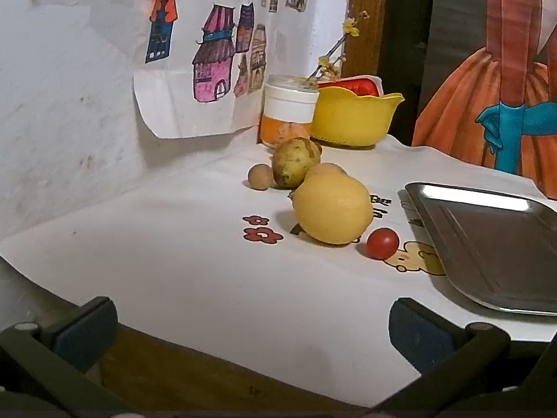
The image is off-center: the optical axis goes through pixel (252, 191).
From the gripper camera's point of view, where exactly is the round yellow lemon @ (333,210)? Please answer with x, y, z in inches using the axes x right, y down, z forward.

(2.4, 0.3, 12.3)

